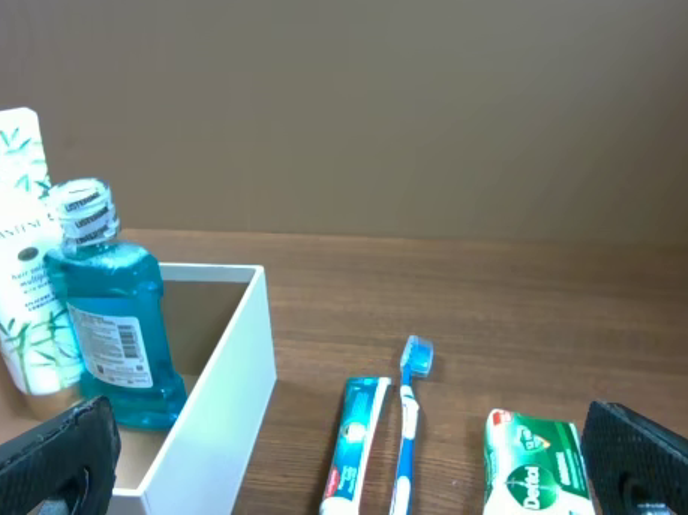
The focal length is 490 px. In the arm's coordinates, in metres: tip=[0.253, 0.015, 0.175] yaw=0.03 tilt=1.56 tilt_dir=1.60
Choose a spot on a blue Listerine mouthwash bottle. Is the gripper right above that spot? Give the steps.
Blue Listerine mouthwash bottle: pixel (102, 268)
Spot straight below the gripper: below the picture
Gap right in the picture ≈ -0.154 m
Gap up in the picture ≈ 0.177 m
Picture right, in the arm's axes = (cos(yaw), sin(yaw)) = (cos(0.03), sin(0.03)) = (1.000, 0.030)
Picture up, in the arm's axes = (-sin(yaw), cos(yaw)) = (-0.030, 1.000)
Move = gap right * picture right + gap up * picture up = -0.154 * (1.000, 0.030) + 0.177 * (-0.030, 1.000) = (-0.159, 0.172) m
Target = tip + move = (0.253, 0.015) + (-0.159, 0.172) = (0.094, 0.187) m
Length of the move = sqrt((-0.159)^2 + 0.172^2) = 0.234 m
Lined up (within 0.02 m)? 0.234 >= 0.02, so no
